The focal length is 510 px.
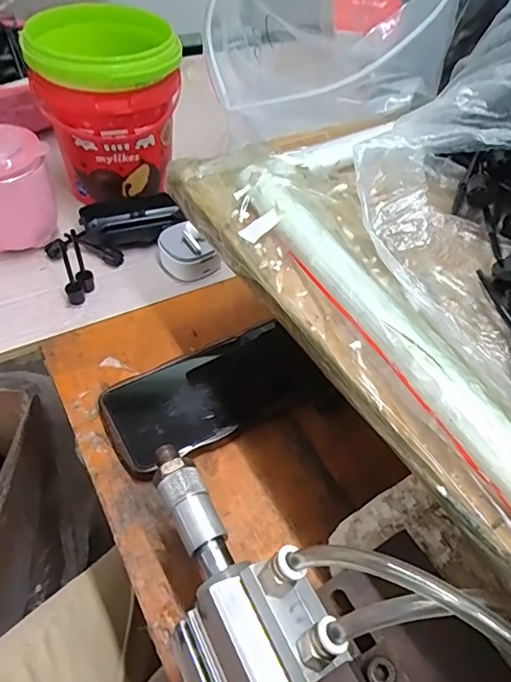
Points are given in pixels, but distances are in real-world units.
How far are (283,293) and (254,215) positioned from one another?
60mm

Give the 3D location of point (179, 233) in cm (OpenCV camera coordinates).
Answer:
(-7.1, -9.9, 48.0)

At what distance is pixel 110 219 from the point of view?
0.52 m

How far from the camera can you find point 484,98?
276 millimetres

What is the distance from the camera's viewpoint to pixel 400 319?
240mm

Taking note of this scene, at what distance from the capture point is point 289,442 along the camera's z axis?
14.67 inches

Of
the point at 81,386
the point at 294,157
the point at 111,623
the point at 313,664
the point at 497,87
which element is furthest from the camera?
the point at 111,623

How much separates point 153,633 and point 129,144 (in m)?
0.40

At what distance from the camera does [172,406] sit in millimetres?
377

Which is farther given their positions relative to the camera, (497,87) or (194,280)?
(194,280)

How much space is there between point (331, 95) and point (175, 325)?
0.22m

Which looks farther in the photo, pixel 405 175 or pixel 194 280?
pixel 194 280

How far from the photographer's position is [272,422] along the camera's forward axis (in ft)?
1.25

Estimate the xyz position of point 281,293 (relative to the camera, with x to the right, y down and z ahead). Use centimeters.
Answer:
(1.4, -2.5, 27.3)

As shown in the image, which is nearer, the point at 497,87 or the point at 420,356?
the point at 420,356

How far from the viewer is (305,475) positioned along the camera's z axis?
35.5 cm

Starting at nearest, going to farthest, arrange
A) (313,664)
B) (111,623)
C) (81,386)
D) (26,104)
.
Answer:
1. (313,664)
2. (81,386)
3. (111,623)
4. (26,104)

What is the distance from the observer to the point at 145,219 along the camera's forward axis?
52.9cm

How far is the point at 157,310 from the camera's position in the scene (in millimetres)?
451

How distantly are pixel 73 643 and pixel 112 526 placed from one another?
16.7 centimetres

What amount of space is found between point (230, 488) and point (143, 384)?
102mm

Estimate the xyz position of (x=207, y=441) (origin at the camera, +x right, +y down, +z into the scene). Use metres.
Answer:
(-0.034, 0.071, 0.361)

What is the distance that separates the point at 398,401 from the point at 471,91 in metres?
0.18
